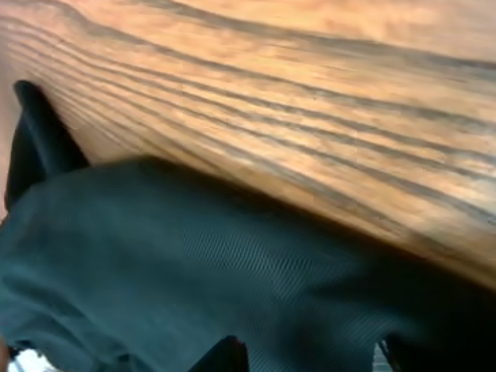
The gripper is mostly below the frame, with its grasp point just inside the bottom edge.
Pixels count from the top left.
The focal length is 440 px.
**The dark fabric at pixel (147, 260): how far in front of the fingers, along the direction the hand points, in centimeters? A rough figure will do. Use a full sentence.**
Along the tool axis, the dark fabric at pixel (147, 260) sits beyond the tool tip by 4 cm.

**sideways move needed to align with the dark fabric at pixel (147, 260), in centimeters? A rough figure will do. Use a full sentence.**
The side-to-side move that centers the gripper on the dark fabric at pixel (147, 260) is 5 cm left.

